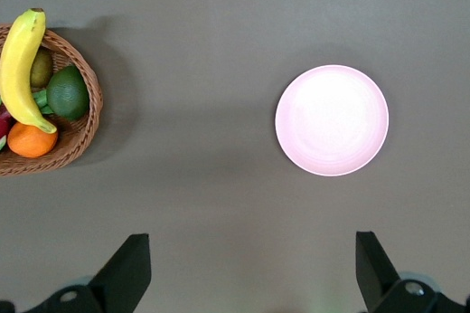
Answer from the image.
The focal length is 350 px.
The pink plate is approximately 199 millimetres in width.
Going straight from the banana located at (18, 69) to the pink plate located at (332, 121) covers 508 millimetres.
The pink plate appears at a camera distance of 623 millimetres.
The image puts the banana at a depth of 527 millimetres.
